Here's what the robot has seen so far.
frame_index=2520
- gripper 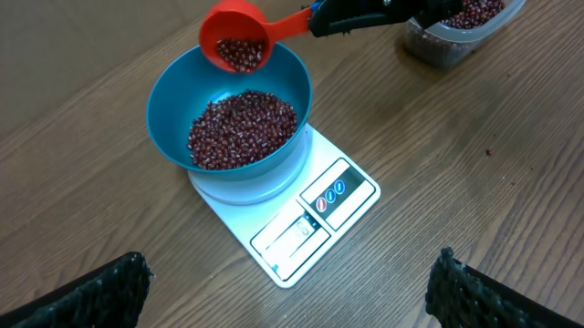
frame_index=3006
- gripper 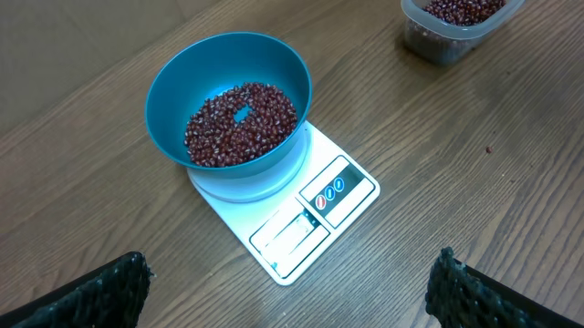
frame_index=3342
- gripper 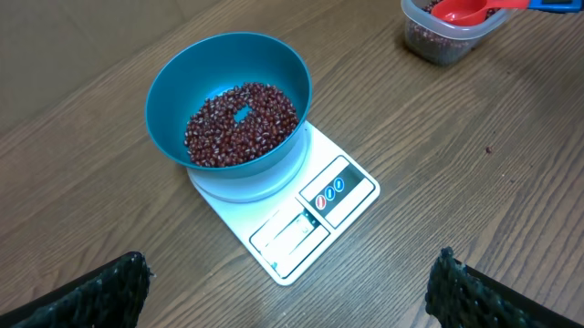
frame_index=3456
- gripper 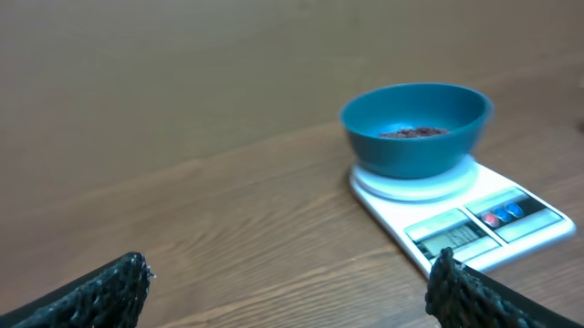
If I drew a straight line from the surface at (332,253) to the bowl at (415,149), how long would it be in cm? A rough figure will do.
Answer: 14
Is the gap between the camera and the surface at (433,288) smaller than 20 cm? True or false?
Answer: True.
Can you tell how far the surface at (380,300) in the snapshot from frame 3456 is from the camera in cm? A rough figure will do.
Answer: 26
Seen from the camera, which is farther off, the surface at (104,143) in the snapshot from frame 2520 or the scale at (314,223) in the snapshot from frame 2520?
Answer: surface at (104,143) in the snapshot from frame 2520
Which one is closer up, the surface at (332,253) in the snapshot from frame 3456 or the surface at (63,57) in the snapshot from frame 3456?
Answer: surface at (332,253) in the snapshot from frame 3456
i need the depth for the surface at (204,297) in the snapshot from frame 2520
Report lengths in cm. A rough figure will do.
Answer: 31
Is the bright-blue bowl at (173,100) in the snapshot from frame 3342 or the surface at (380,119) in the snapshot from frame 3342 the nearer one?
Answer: bright-blue bowl at (173,100) in the snapshot from frame 3342
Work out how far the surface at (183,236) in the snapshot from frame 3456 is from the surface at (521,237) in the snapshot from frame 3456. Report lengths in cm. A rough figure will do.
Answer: 38
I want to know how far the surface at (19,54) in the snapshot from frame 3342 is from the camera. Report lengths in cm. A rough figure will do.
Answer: 39
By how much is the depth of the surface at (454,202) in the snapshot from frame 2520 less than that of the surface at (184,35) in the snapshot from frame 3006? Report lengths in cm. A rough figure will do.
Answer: 16
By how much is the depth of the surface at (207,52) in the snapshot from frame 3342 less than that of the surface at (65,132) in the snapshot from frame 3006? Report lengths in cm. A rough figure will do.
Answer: 9
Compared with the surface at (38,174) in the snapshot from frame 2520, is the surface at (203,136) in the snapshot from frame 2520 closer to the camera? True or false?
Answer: True.
